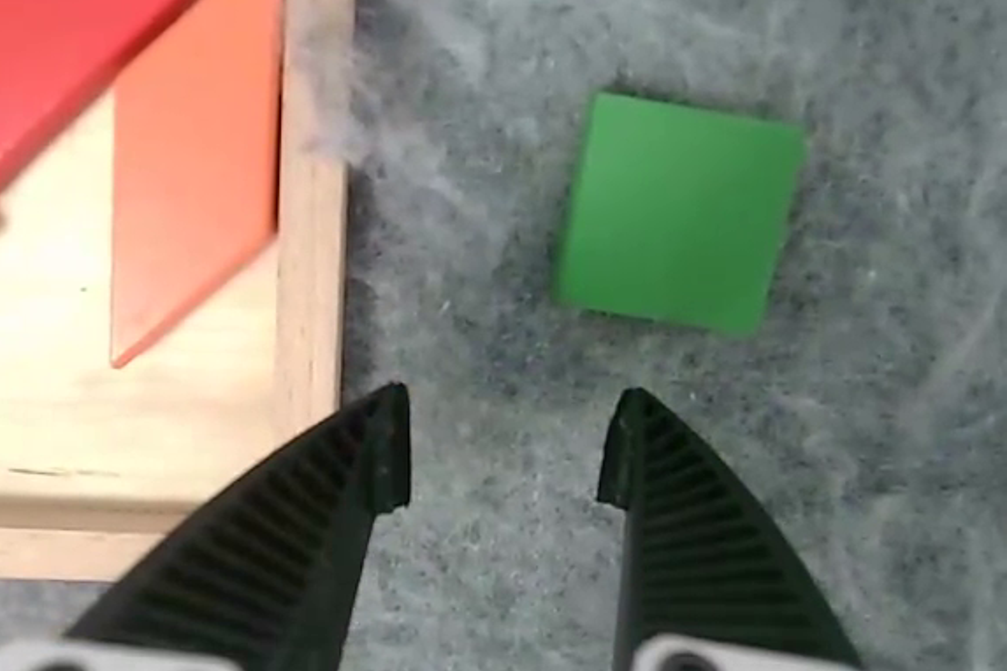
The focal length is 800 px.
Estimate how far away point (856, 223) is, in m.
0.149
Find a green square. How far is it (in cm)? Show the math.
Pixel: (682, 211)
Edge pixels: (570, 194), (786, 235)
Span in the image = √((786 − 570)² + (235 − 194)²) = 220 px
Actual span ≈ 3.8 cm
Distance from the camera = focal length × actual span / span in the image = 800 × 3.8 / 220 = 13.8 cm
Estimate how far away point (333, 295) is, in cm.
14.4
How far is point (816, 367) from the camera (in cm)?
15.3
